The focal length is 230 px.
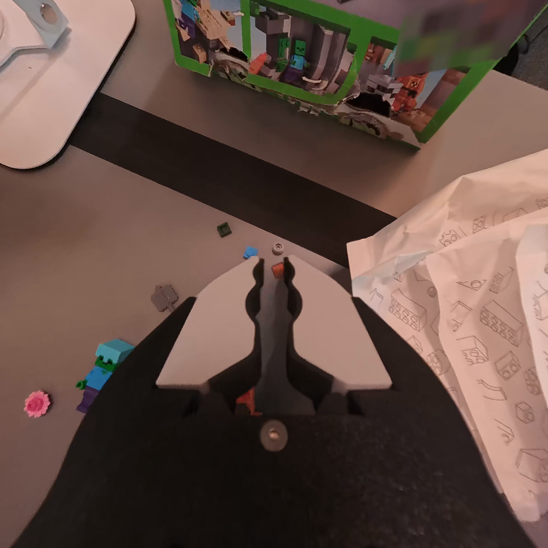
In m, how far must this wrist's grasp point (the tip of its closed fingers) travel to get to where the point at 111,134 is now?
0.16

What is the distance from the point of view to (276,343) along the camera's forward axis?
0.15 m

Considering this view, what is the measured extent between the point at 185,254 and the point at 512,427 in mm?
220

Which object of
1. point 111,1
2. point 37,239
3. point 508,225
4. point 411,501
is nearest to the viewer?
point 411,501

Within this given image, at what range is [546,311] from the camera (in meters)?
0.12

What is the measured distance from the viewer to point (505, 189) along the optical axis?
0.437 ft

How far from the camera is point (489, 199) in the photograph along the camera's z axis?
0.438 ft

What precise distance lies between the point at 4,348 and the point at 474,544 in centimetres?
24.5

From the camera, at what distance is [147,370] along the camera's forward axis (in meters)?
0.07

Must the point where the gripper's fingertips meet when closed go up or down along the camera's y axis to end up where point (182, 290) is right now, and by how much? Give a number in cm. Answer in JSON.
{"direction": "down", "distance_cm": 2.0}

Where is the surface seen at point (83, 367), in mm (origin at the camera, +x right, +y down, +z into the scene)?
(-127, 62, 153)

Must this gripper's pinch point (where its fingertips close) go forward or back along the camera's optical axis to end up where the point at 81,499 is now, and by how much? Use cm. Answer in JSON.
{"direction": "back", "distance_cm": 10.2}

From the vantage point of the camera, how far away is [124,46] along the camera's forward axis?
0.19 m

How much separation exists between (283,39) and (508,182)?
0.16 metres

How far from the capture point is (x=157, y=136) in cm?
17.5

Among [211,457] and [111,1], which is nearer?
[211,457]

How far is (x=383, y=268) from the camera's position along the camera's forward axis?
124mm

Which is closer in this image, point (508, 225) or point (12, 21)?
point (508, 225)

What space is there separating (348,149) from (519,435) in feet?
0.66

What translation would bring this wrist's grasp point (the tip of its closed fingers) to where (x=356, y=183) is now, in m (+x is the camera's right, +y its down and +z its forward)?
(0.060, -0.057, 0.023)

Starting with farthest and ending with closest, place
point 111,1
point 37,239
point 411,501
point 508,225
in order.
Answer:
point 111,1 → point 37,239 → point 508,225 → point 411,501

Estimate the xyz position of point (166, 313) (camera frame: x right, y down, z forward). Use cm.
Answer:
(-7.4, 2.7, 15.7)

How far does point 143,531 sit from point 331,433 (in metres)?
0.04

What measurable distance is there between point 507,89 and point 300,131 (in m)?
0.16

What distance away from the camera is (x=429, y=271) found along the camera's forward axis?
5.23 inches

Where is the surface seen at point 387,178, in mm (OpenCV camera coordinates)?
(82, -69, 167)
